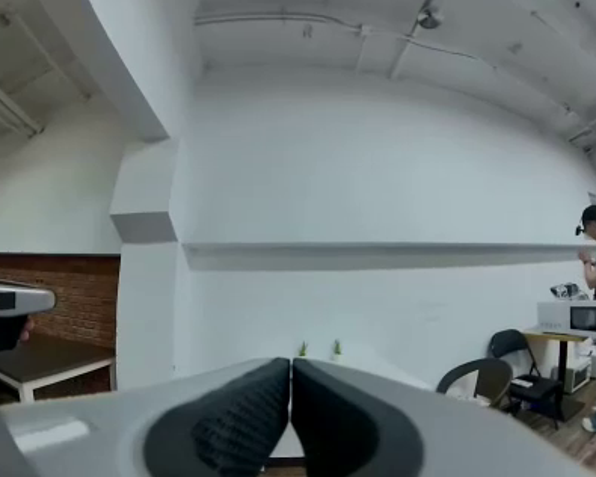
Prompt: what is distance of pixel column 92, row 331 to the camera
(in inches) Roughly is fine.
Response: around 51 inches

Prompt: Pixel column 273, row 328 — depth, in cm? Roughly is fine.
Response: around 138 centimetres

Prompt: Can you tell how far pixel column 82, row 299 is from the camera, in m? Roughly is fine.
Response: around 1.34 metres

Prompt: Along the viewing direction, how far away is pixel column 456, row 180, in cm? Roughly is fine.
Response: around 161 centimetres

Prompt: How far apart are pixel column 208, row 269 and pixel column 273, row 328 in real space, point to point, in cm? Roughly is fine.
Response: around 58 centimetres

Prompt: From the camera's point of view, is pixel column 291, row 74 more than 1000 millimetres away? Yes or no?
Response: yes

